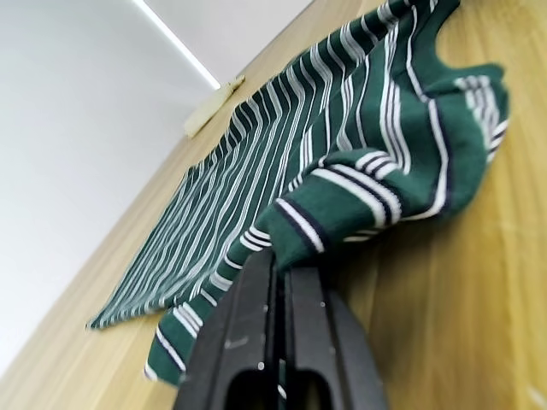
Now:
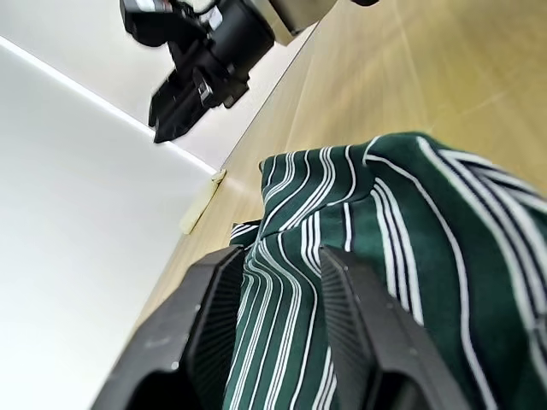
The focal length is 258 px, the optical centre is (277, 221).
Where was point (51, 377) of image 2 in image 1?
[44, 214]
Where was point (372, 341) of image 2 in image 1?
on the gripper
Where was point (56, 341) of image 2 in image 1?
[52, 183]
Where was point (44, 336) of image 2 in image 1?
[40, 173]
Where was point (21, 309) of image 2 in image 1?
[19, 140]
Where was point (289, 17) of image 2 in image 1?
out of view
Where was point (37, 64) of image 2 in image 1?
out of view
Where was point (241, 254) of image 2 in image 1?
on the gripper
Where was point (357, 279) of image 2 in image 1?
on the gripper
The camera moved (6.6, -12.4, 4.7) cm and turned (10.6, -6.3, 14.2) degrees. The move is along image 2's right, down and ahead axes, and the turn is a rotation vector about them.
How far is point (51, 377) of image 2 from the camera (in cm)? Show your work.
Same point in image 1: (44, 214)
Lens distortion: small
Corrected for the turn = (44, 214) rotated by (-10.6, 6.3, -14.2) degrees = (95, 311)
Disparity in y = 311 - 377 = -66 px
Pixels from centre = 311 - 221 = 90 px
Depth = (focal length * move down - pixels from centre * move ahead) / disparity = (258 * (-12.4) - 90 * 4.7) / (-66) = (-3199.2 - 423) / (-66) = -3622.2 / (-66) = 54.9 cm
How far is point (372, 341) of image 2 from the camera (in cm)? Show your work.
Same point in image 1: it moves with the camera, so can't triangulate
Depth by eye ≈ 5.3 cm
